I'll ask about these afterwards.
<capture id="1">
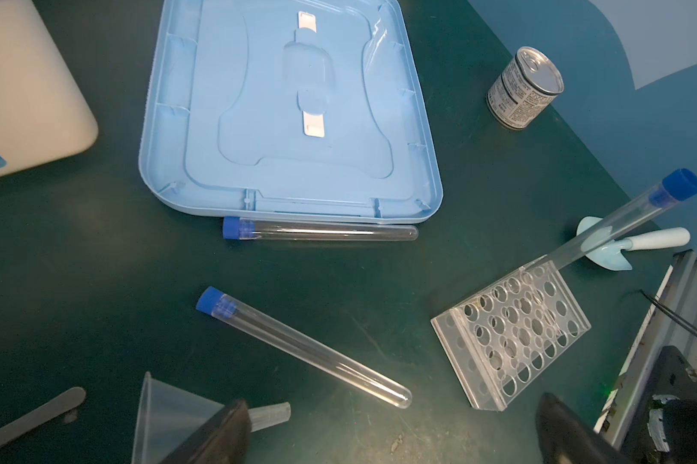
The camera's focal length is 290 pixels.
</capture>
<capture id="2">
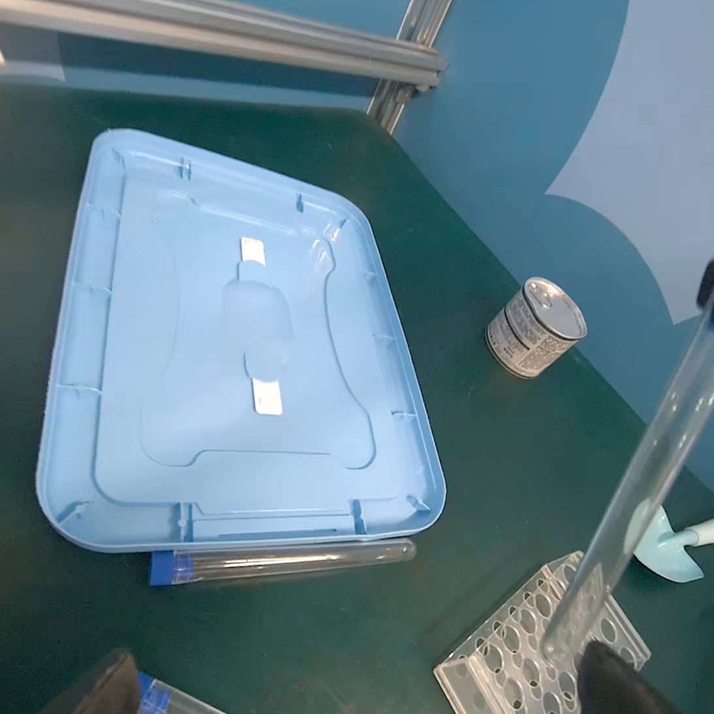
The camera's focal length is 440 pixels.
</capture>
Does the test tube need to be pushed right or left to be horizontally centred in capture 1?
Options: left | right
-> right
